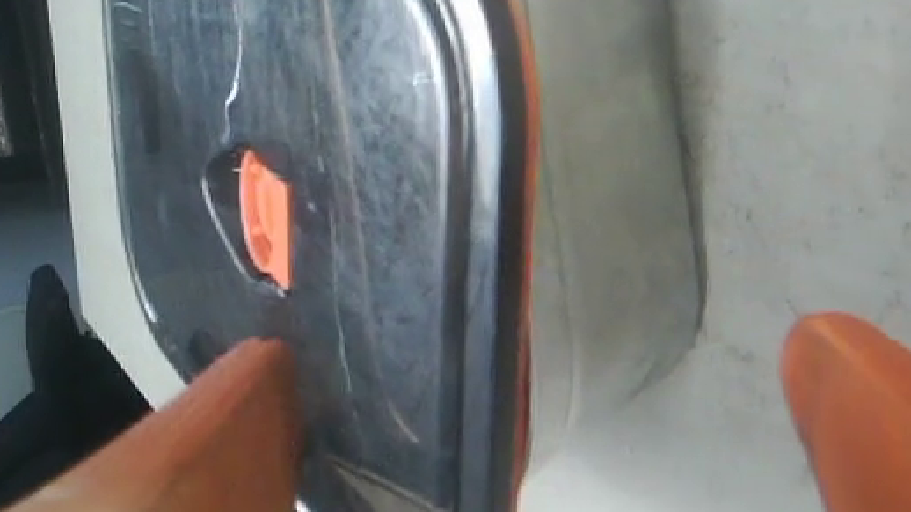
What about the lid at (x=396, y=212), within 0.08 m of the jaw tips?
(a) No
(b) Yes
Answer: b
